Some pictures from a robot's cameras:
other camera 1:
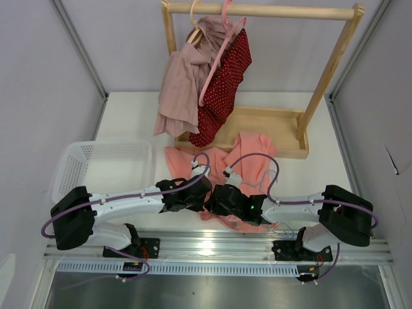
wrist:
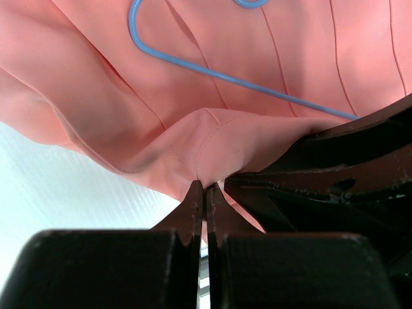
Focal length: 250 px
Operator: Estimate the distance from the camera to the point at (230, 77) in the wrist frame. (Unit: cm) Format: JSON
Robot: {"estimate_cm": 16.2}
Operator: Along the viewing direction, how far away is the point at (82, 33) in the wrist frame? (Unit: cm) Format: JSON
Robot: {"estimate_cm": 13.2}
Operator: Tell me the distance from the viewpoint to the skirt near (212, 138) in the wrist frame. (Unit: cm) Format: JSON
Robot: {"estimate_cm": 14.3}
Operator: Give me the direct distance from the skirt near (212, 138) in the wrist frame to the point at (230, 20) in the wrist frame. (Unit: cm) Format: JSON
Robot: {"estimate_cm": 7.1}
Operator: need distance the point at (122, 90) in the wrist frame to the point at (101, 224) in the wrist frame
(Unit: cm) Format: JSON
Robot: {"estimate_cm": 10.7}
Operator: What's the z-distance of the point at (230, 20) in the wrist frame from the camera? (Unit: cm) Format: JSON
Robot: {"estimate_cm": 14.9}
